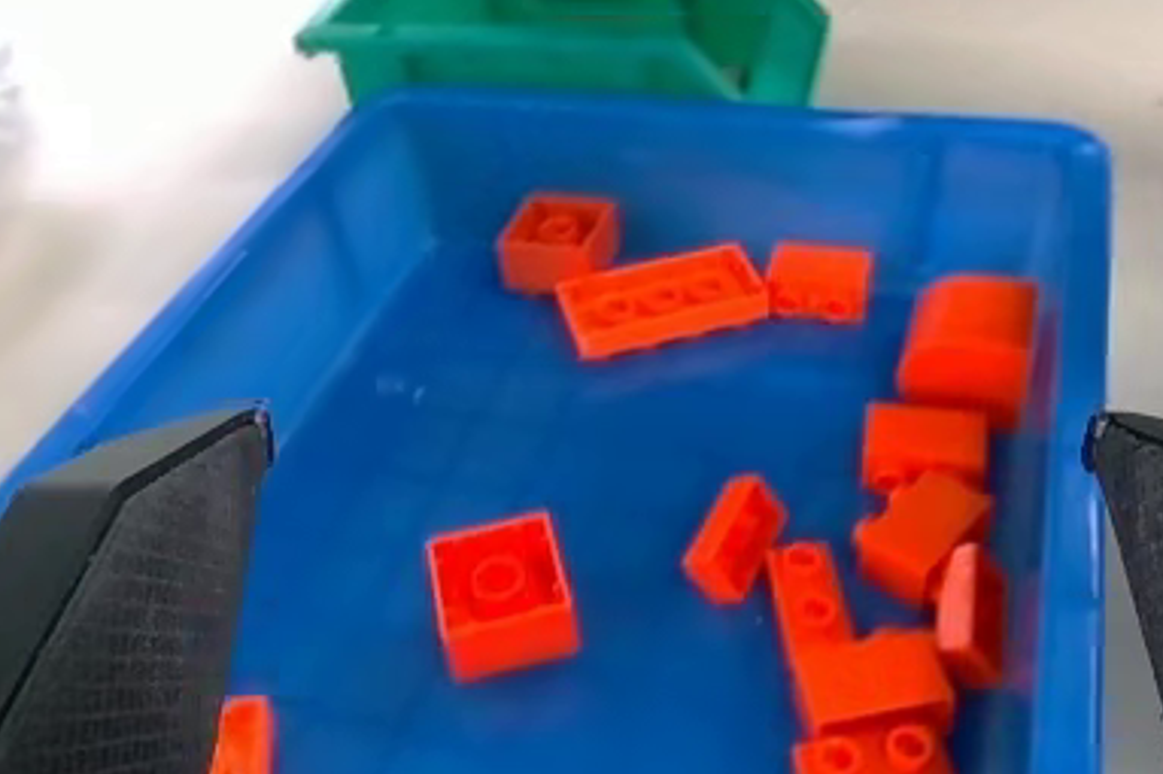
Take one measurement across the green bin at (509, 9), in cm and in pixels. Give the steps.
True span ~ 19.0 cm
Opposite edges: (326, 8), (824, 12)
Span in pixels = sqrt((824 - 326)**2 + (12 - 8)**2) = 498 px
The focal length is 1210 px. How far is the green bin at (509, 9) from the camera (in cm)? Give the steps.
Depth = focal length * true span / span in pixels = 1210 * 19.0 / 498 = 46.2 cm
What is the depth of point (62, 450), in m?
0.273
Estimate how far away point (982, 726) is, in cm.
25.1
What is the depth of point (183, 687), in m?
0.080
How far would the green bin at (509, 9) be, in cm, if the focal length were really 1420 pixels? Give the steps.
Depth = focal length * true span / span in pixels = 1420 * 19.0 / 498 = 54.2 cm
